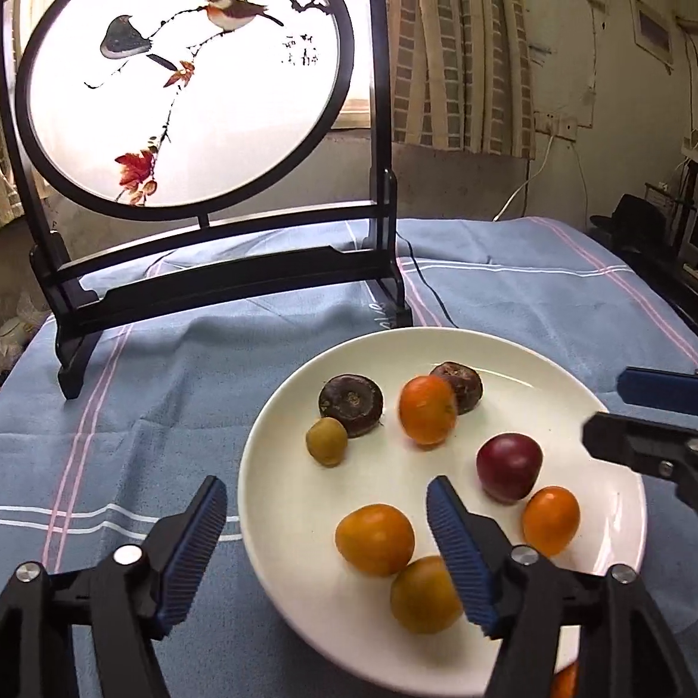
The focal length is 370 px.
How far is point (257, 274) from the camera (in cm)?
34.2
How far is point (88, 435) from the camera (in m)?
0.26
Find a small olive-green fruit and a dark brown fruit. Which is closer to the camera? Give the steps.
Small olive-green fruit: pixel (327, 441), depth: about 21.9 cm
Dark brown fruit: pixel (350, 396), depth: about 24.2 cm
Compare the depths: 21.9 < 24.2
Answer: small olive-green fruit
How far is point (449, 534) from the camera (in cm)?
9.6
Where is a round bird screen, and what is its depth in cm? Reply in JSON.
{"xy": [188, 99], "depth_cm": 21.6}
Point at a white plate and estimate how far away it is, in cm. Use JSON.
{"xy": [270, 451], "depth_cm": 21.6}
